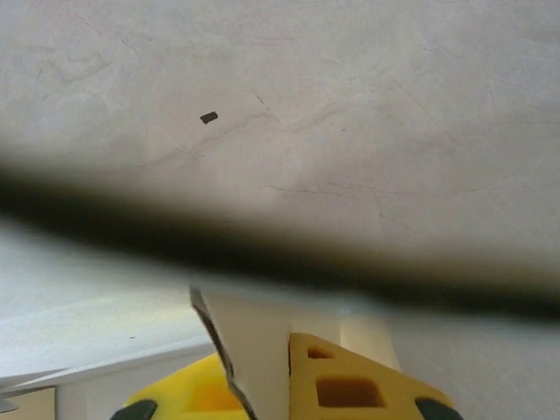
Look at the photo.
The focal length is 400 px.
depth check: pixel 327,214 beyond pixel 344,9? Answer yes or no.
no
Hey, which is nearer the camera, pixel 99,141 or pixel 445,294?
pixel 445,294
Which is farther away in this picture, pixel 142,181 or pixel 537,389?
pixel 142,181
For the log: distance between pixel 99,141 and pixel 537,389? I need it in millimetres. Just the number.
365
How much distance lies between pixel 295,39 and pixel 327,214, point to point? I need it in millimetres. Just the number.
152
